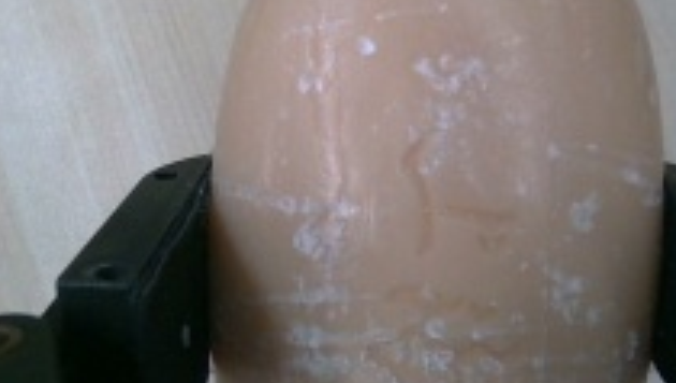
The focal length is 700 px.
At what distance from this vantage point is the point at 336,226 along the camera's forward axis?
73mm

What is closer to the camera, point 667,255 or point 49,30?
point 667,255

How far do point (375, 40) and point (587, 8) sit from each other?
2.4 cm

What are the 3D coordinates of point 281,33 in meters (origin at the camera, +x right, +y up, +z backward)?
(-0.006, 0.017, -0.077)

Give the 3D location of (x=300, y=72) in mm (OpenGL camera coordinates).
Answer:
(-4, 13, -74)

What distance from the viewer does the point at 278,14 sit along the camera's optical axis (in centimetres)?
7.8

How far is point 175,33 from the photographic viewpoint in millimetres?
175

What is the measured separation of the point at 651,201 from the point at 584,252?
12mm

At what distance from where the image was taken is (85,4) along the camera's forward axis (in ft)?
0.57

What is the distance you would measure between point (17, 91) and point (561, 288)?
0.15 m

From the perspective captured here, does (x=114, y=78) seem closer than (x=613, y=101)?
No

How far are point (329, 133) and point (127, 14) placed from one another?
0.12 m

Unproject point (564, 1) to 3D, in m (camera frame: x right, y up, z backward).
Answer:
(0.025, 0.021, -0.074)

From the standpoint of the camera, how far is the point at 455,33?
0.07 metres

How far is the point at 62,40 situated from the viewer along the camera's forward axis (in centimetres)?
17.5

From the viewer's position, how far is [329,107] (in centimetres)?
7.3

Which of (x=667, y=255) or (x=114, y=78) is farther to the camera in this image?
(x=114, y=78)

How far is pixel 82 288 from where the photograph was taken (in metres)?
0.07

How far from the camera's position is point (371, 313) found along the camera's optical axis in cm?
7.3

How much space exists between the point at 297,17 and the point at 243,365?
0.131 ft

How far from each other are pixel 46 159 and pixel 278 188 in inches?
4.67
